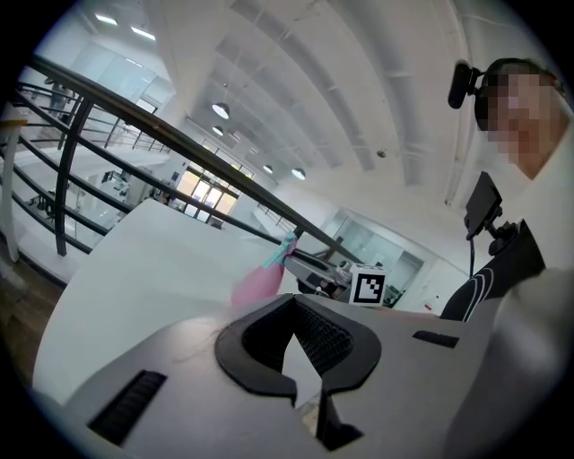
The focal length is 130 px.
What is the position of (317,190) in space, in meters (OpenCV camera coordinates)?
(1.223, -1.667, 5.762)

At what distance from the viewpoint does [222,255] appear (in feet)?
1.487

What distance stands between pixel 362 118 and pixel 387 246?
15.034 ft

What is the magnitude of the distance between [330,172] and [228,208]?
18.764ft

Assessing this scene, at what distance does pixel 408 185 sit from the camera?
3.227 meters

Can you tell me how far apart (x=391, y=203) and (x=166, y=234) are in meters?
4.794

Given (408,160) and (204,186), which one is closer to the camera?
(408,160)

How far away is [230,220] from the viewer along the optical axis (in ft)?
2.389

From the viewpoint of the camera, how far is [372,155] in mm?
3589

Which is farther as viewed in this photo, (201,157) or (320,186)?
(320,186)

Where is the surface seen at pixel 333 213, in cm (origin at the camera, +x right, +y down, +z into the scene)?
(165.9, -56.1, 506.0)

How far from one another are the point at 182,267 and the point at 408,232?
4.398 meters

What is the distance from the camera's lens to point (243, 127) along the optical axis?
559.4cm

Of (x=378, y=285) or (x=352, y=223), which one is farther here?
(x=352, y=223)

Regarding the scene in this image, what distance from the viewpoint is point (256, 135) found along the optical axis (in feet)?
19.742

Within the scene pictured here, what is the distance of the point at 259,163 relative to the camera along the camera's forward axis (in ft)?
23.070

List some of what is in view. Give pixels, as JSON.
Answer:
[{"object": "spray bottle", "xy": [259, 283]}]

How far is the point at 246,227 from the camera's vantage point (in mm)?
802
